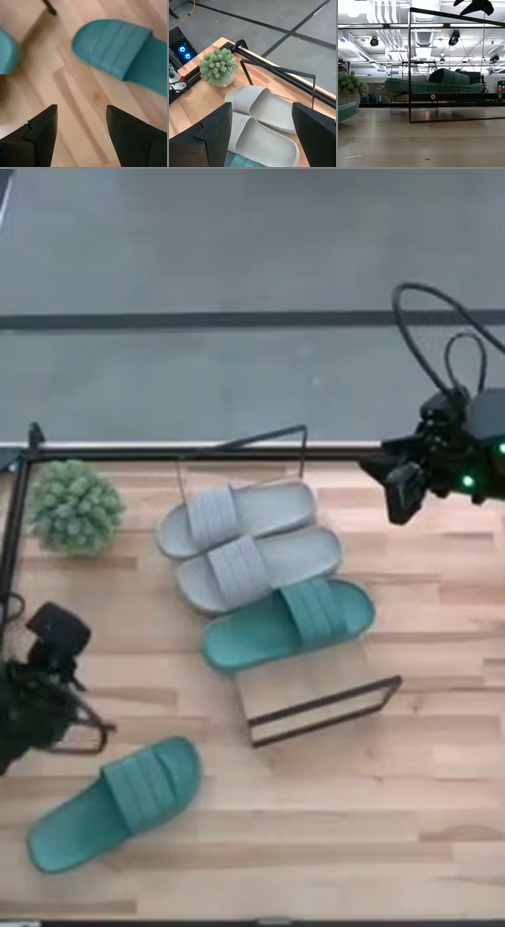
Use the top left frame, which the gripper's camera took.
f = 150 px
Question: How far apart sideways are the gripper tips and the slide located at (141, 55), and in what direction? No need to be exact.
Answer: Right: 5 inches

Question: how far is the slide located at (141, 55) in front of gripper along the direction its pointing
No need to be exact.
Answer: ~7 inches

